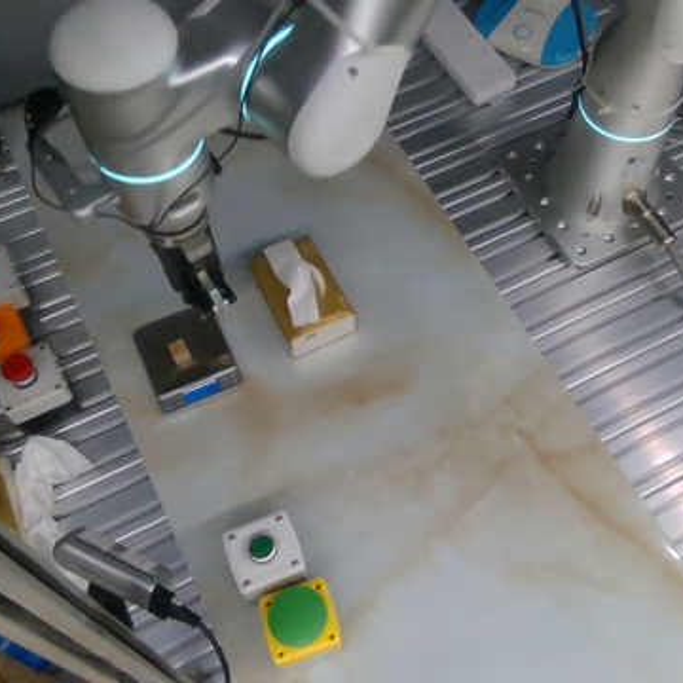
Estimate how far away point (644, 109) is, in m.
1.03
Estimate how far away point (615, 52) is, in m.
0.99
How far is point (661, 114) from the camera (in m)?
1.05
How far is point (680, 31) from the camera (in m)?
0.92
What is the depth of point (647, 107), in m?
1.03
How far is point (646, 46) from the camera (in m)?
0.96
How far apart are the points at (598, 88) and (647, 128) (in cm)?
8.1
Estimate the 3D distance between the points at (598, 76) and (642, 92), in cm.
5.6
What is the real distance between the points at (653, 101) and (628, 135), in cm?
6.0
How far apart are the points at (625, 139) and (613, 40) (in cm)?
13.5
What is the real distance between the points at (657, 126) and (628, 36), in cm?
14.2
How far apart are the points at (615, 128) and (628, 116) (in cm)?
2.6
